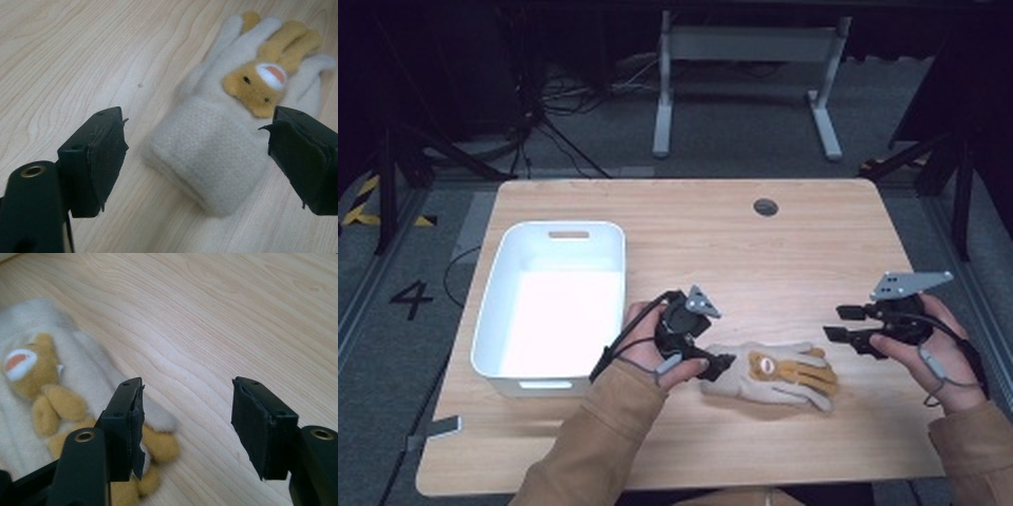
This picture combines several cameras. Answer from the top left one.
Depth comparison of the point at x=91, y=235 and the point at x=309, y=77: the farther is the point at x=309, y=77.
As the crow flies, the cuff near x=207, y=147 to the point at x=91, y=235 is 3.9 inches.
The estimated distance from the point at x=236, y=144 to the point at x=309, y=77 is 3.9 inches.
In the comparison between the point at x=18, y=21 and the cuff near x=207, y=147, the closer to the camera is the cuff near x=207, y=147.
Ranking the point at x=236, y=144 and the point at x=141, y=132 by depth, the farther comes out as the point at x=141, y=132.
